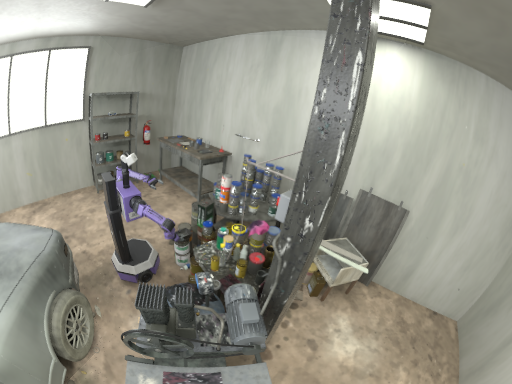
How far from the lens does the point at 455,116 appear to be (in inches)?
47.75

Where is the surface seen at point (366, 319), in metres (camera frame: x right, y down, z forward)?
(1.209, 1.395, 1.650)

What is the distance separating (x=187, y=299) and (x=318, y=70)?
2.545 meters

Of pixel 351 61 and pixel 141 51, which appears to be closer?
pixel 351 61

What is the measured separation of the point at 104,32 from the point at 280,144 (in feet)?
11.752

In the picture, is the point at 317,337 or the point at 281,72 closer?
the point at 317,337

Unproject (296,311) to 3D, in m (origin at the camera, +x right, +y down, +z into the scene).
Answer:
(0.407, 1.201, 1.742)

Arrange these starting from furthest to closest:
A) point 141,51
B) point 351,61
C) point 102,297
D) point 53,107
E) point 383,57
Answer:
point 141,51
point 53,107
point 383,57
point 102,297
point 351,61

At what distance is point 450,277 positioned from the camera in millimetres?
1480

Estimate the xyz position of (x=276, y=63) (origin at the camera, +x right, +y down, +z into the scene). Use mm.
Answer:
(279, -1750, 2335)

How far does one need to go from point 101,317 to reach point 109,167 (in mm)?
3124

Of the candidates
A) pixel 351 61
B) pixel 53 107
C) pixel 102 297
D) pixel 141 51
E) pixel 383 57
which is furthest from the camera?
pixel 141 51

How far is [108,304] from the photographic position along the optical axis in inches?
51.78

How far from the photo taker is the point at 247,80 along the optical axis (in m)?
2.688

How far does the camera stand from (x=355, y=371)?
110.4 cm

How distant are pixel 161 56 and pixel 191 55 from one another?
0.644 meters

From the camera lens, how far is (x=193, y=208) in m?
2.193

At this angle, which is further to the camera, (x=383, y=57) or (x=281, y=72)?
(x=281, y=72)

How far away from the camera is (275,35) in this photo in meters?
2.203

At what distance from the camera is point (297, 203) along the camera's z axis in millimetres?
771

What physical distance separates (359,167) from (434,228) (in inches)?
46.42

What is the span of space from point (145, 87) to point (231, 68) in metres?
1.889

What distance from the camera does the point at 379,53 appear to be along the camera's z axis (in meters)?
1.535
